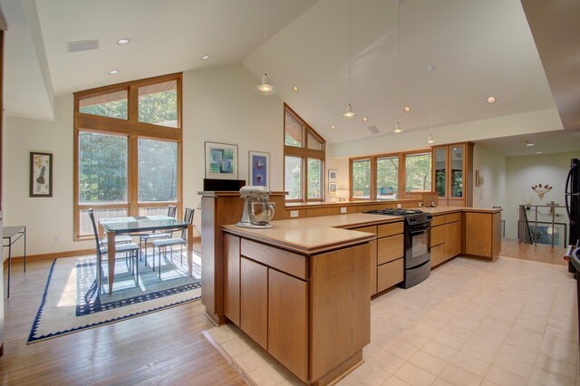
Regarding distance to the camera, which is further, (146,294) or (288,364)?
(146,294)

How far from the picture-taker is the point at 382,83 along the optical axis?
5.68 meters

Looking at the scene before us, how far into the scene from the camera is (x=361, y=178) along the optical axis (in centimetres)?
898

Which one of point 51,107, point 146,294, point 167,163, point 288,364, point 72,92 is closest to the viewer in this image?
point 288,364

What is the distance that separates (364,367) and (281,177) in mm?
6058

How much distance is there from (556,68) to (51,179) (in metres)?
7.15

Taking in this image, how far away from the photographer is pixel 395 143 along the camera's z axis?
290 inches

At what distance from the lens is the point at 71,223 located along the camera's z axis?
15.6 ft

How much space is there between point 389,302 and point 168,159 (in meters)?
5.17

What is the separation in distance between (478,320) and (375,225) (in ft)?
4.14

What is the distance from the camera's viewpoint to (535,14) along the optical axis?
1813 mm

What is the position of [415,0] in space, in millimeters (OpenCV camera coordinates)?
(1819, -2790, 3785)

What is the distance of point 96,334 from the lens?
2.22 meters

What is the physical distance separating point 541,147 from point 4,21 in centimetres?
1013

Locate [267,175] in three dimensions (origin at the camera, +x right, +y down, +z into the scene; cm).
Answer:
(-61, -49, 723)

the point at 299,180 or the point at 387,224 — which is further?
the point at 299,180

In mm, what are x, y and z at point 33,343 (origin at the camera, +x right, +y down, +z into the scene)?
(-2032, 1194, 2066)

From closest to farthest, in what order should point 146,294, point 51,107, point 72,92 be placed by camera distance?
point 146,294 → point 51,107 → point 72,92

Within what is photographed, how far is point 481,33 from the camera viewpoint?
403cm

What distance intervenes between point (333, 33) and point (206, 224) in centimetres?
438

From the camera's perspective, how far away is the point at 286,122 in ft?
26.5

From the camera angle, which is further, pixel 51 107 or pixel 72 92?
pixel 72 92

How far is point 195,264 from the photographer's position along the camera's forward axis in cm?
433
